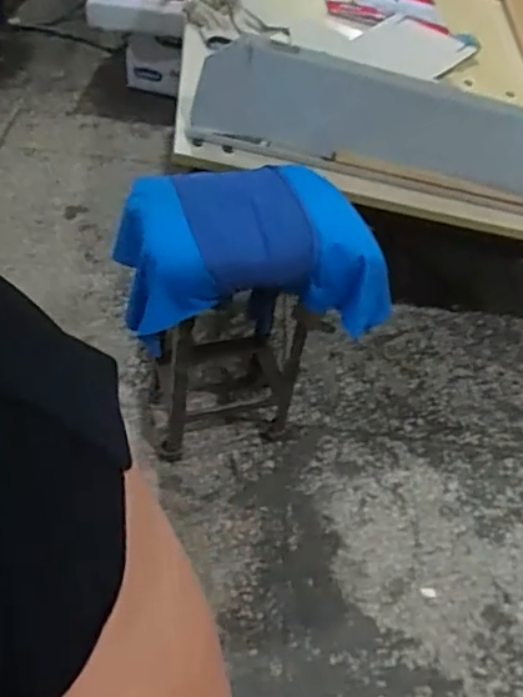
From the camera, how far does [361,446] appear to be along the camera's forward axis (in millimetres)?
1489

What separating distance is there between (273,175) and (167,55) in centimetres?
120.2

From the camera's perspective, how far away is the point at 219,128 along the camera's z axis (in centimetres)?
123.7

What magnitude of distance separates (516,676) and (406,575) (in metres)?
0.23

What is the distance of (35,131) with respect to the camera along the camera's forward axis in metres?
2.03

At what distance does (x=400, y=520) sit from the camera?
4.538ft

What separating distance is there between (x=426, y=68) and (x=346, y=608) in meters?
1.16

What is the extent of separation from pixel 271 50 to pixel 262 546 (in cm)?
86.8

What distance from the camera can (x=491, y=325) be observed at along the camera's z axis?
1.79 meters

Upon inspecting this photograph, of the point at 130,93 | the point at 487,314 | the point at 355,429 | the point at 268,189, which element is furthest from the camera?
the point at 130,93

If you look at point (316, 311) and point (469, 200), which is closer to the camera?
point (316, 311)

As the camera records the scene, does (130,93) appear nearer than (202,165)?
No

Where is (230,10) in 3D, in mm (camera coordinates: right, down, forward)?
(-65, -703, 1418)

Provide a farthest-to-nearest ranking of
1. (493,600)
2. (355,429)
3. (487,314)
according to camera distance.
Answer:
(487,314), (355,429), (493,600)

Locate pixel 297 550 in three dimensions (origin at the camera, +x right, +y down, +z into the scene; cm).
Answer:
(6.6, 36.9, 131.3)

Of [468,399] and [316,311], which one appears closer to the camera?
[316,311]

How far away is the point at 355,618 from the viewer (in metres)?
1.25

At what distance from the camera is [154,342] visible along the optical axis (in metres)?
1.09

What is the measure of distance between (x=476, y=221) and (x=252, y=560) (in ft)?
2.59

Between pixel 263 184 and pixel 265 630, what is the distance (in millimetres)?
747

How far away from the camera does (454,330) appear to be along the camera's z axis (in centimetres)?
175.9

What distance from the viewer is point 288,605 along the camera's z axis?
125.0 centimetres

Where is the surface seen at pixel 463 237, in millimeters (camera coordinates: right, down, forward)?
(419, -230, 1453)
